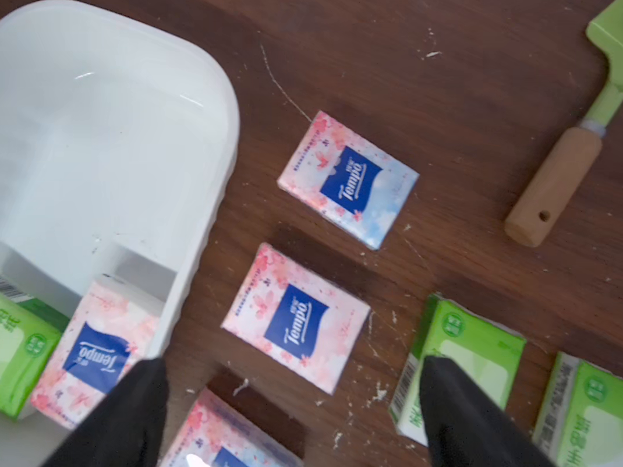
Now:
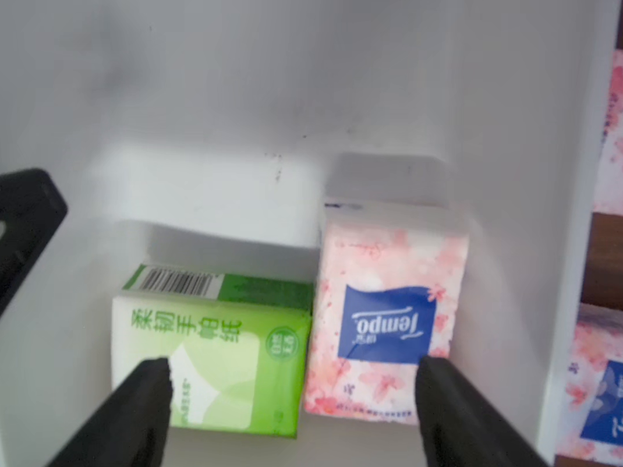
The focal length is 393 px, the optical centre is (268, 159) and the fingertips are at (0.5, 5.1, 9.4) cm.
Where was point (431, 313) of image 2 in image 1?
[124, 360]
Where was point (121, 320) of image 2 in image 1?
out of view
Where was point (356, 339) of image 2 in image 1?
[76, 359]
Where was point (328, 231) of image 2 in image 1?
[91, 285]
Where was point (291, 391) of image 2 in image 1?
[26, 382]
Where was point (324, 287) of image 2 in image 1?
[73, 318]
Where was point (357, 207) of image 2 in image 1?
[119, 281]
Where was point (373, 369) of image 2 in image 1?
[77, 385]
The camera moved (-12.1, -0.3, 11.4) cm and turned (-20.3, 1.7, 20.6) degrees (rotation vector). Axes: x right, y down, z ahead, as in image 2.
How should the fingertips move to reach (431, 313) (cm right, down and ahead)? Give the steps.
Same point in image 1: (124, 360)
Lens distortion: small
With the camera's turn undone = (124, 360) rotated by (20.3, -1.7, -20.6) degrees = (177, 243)
Disparity in x = 177 - 431 = -254 px
Pixels from centre = 177 - 268 = -91 px
Depth = (focal length * move right - pixels from centre * move ahead) / disparity = (393 * (-12.1) - (-91) * 11.4) / (-254) = (-4755.3 - (-1037.4)) / (-254) = -3717.9 / (-254) = 14.6 cm
Right of the camera ~ 6.1 cm
Down from the camera ~ 5.3 cm
Offset = (right, down, depth) - fingertips = (6.1, 5.3, 14.6) - (0.5, 5.1, 9.4) = (5.6, 0.2, 5.2) cm
Is that point where the fingertips would close? no
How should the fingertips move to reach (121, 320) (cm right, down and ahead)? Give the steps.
Same point in image 1: out of view, so can't triangulate
Depth ~ 14.4 cm
Right of the camera ~ -5.4 cm
Down from the camera ~ 5.5 cm
Offset = (right, down, depth) - fingertips = (-5.4, 5.5, 14.4) - (0.5, 5.1, 9.4) = (-5.9, 0.4, 5.0) cm
Is that point where the fingertips would close? no
